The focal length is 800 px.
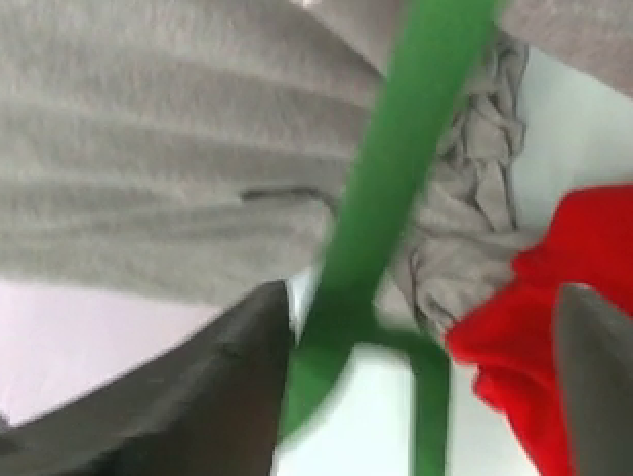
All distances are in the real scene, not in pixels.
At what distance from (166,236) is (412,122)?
1.572 ft

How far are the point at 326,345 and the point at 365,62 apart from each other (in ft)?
0.877

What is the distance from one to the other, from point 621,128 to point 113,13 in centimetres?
30.1

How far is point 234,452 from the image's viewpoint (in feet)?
0.366

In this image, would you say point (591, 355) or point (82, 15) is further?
point (82, 15)

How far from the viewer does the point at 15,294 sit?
0.731 meters

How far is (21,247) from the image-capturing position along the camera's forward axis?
20.93 inches

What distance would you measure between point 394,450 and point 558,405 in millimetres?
208

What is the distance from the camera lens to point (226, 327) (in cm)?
12.7

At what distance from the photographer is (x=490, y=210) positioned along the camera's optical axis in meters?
0.528

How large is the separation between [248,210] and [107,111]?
204mm

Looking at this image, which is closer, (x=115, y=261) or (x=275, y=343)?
(x=275, y=343)

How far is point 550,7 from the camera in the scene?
30.9cm

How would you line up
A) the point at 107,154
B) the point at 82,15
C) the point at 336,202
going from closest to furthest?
the point at 82,15, the point at 107,154, the point at 336,202

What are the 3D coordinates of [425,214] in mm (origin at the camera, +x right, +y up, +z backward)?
(76, 17, -555)

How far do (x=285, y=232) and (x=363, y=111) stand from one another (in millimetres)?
203

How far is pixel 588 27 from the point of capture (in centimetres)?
32.2

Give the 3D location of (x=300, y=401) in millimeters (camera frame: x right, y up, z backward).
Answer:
(-3, -32, -159)

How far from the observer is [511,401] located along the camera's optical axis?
457 millimetres

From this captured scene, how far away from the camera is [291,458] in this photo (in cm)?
72.6

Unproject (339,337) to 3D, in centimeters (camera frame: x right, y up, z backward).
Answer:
(0.4, -1.8, -14.8)

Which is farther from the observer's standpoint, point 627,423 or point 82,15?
point 82,15

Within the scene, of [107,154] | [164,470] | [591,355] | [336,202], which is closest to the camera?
[164,470]
